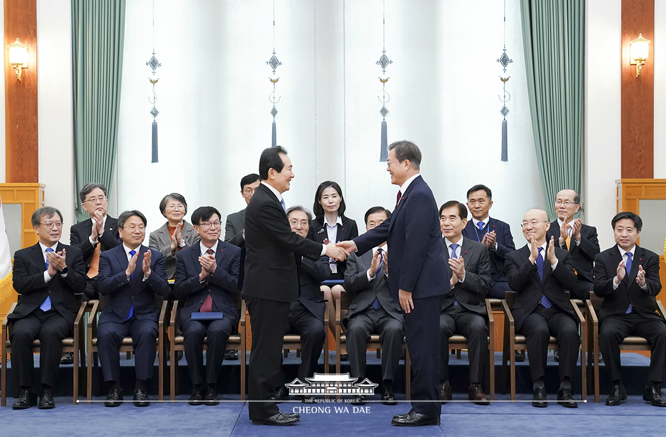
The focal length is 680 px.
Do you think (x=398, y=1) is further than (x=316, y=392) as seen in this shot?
Yes

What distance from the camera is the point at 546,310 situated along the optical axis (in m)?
4.58

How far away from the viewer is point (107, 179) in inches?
262

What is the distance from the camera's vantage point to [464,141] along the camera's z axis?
6.96 meters

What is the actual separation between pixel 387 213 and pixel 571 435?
2.02 metres

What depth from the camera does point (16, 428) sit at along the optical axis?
3.77 metres

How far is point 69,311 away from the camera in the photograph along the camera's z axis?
180 inches

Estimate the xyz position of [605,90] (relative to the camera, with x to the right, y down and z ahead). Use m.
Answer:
(2.68, -1.26, 6.64)

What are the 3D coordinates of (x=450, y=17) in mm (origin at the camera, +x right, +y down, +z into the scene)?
(1213, -2076, 6988)

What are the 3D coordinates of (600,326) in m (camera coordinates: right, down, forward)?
(1.82, 0.73, 4.60)

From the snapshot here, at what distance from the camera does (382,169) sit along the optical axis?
22.8 feet

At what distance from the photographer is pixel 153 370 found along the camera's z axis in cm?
462

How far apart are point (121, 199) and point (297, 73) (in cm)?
220

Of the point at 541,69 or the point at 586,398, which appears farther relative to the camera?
the point at 541,69

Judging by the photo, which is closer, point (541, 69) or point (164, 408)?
point (164, 408)

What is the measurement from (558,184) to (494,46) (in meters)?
1.56

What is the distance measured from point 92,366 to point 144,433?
1.31 m

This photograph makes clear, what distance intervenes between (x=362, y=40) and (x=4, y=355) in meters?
4.48

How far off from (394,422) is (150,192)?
160 inches

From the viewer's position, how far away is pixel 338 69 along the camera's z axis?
6961mm

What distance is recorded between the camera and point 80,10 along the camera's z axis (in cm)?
661
